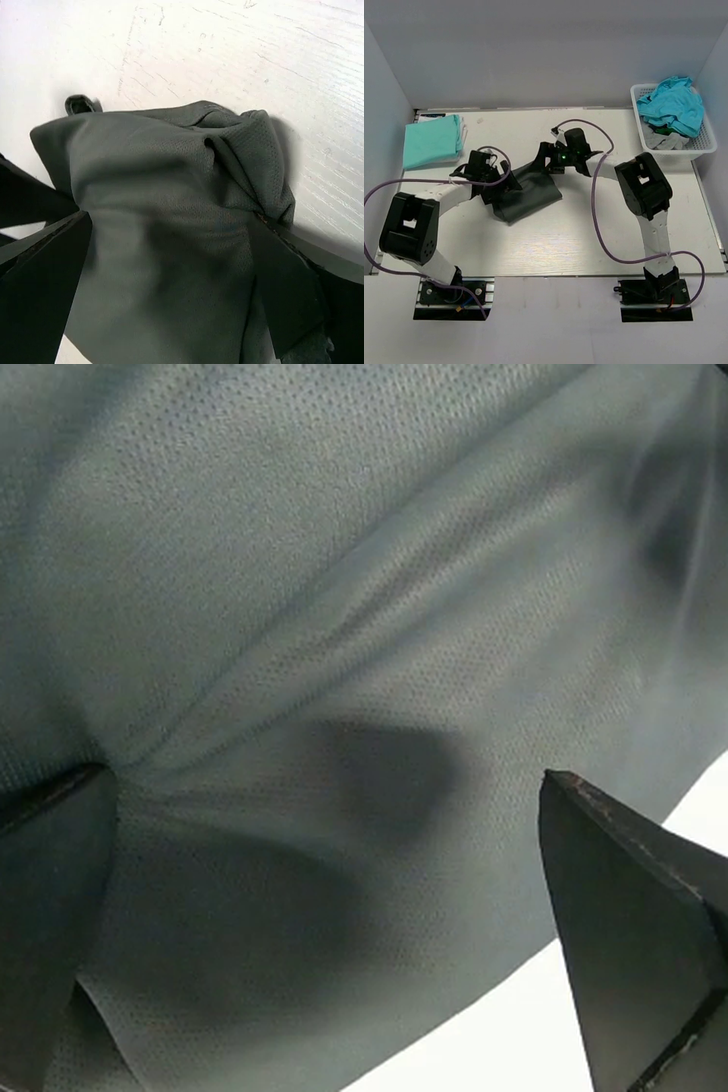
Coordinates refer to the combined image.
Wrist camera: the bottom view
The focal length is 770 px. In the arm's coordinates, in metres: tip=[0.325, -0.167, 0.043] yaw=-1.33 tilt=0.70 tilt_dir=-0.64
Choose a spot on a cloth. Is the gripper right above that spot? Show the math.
Cloth: pixel (326, 577)
Going straight down, the gripper lands at: (289, 756)
Gap right in the picture: about 0.007 m
Gap up in the picture: about 0.038 m
Picture right, in the arm's axes = (cos(yaw), sin(yaw)) = (cos(-1.33), sin(-1.33)) = (0.238, -0.971)
Picture up, in the arm's axes = (-sin(yaw), cos(yaw)) = (0.971, 0.238)
Move = gap right * picture right + gap up * picture up = 0.007 * (0.238, -0.971) + 0.038 * (0.971, 0.238) = (0.039, 0.002) m
New position = tip + move = (0.325, -0.167) + (0.039, 0.002) = (0.364, -0.165) m
Length of the move = sqrt(0.039^2 + 0.002^2) = 0.039 m
Lined up (within 0.02 m)? 0.039 >= 0.02, so no
